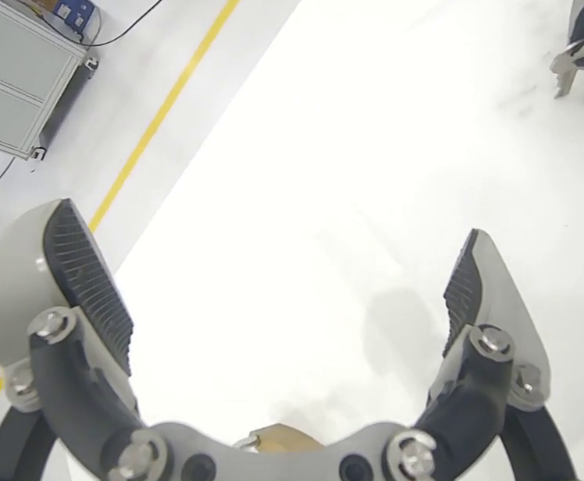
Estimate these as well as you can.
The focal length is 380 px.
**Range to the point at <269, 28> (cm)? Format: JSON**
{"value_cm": 148.3}

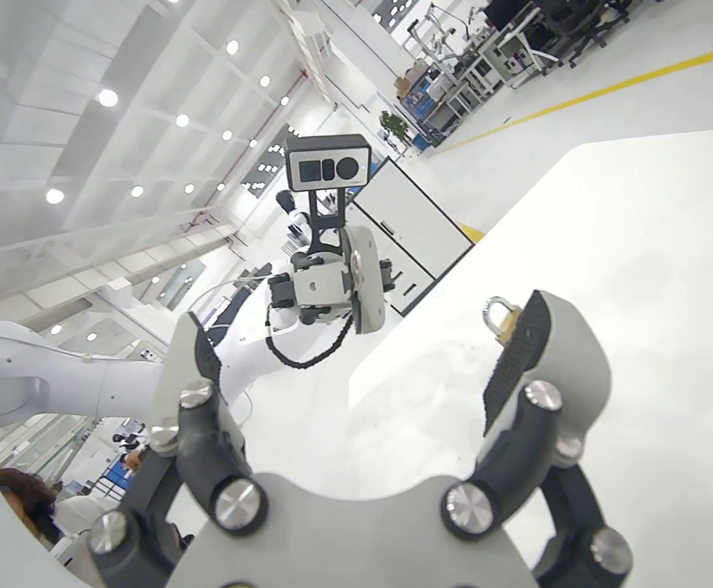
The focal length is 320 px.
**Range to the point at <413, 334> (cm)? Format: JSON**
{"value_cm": 55.8}

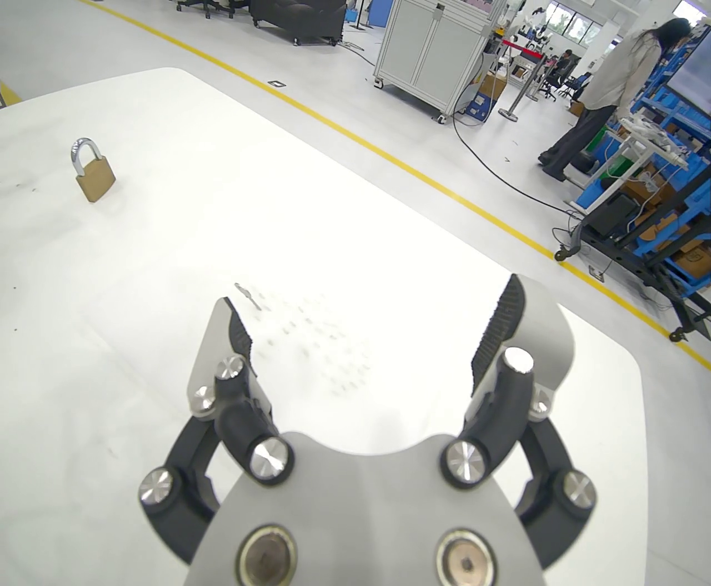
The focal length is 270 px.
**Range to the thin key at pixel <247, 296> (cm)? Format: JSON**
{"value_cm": 26.7}

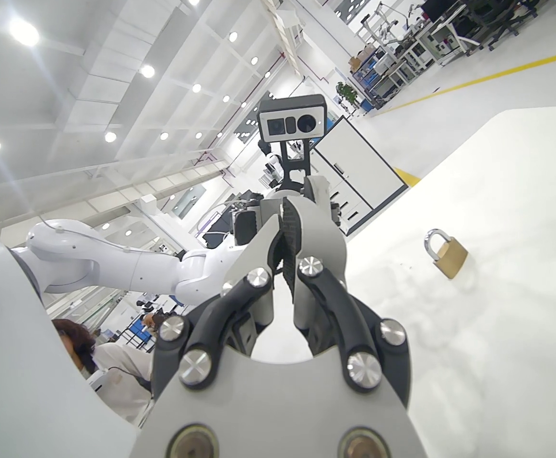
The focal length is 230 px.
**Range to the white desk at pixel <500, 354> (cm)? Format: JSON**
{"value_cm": 19.9}

